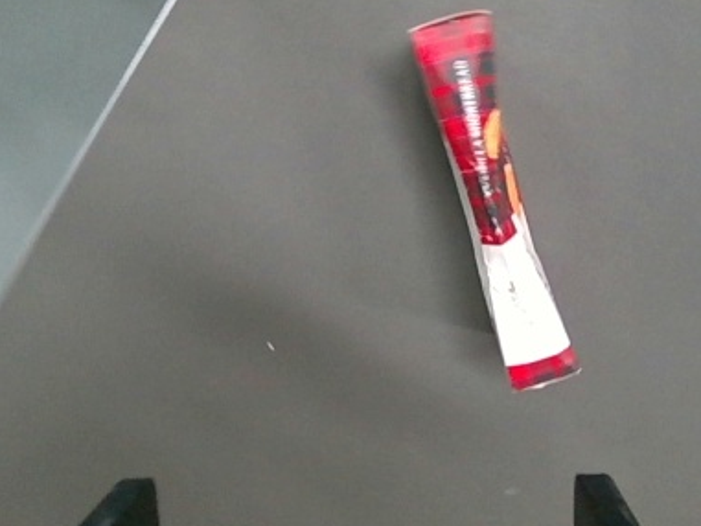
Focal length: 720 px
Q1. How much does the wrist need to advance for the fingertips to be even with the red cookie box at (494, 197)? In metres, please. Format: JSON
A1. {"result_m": 0.230}

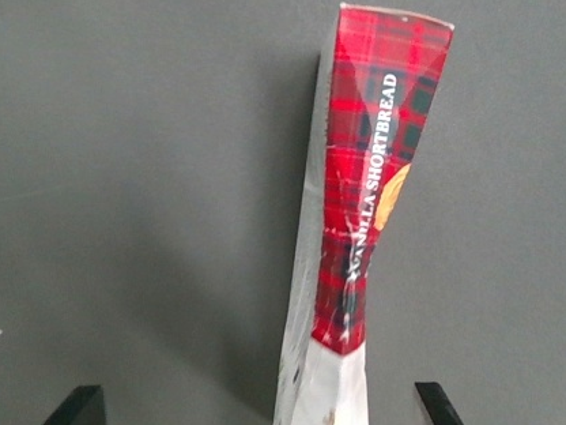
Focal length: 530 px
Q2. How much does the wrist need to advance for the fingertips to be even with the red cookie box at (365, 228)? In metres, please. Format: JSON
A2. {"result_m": 0.023}

